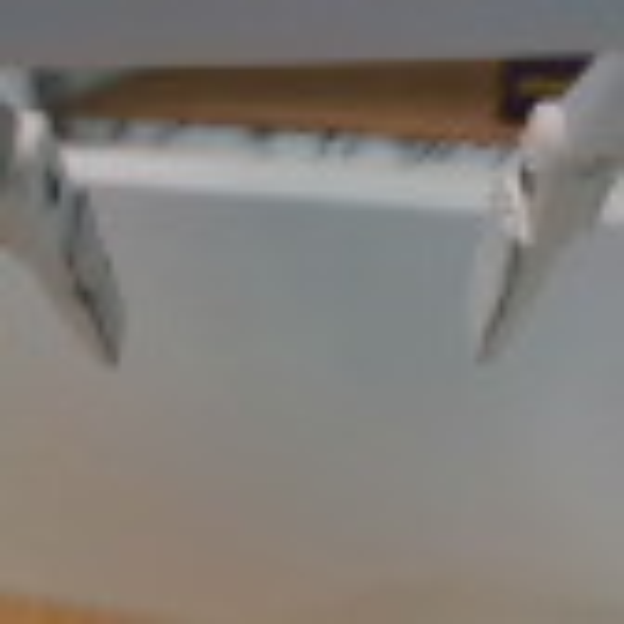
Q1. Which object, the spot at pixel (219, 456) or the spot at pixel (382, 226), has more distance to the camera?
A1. spot at pixel (219, 456)

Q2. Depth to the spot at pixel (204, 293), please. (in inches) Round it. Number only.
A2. 12

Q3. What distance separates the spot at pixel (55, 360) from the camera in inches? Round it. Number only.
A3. 13

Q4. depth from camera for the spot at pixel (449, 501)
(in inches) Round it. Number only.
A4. 13

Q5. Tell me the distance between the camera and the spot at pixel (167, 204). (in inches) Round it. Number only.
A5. 11

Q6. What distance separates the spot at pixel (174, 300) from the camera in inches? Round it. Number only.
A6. 12

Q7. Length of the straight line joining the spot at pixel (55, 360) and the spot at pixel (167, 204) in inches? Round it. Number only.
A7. 4

